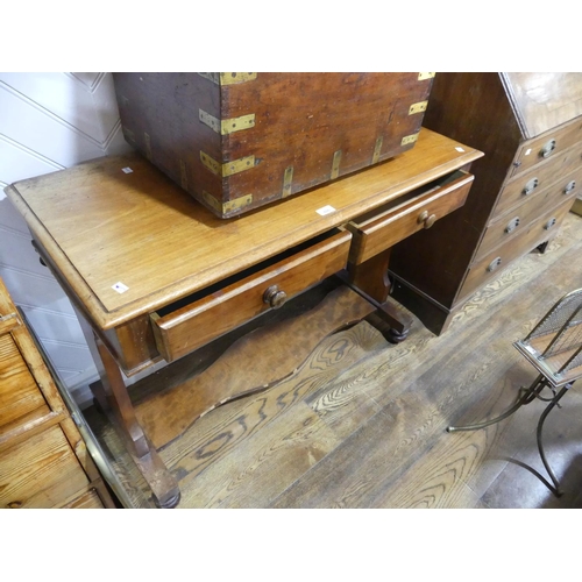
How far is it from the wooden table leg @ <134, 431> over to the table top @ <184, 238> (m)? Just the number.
0.604
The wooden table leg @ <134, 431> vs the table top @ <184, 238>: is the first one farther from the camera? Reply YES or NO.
YES
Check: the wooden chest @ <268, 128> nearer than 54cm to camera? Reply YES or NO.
NO
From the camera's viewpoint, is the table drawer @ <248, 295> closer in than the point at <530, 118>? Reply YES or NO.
YES
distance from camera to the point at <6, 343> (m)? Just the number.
1.003
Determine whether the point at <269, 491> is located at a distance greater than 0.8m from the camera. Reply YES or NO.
YES
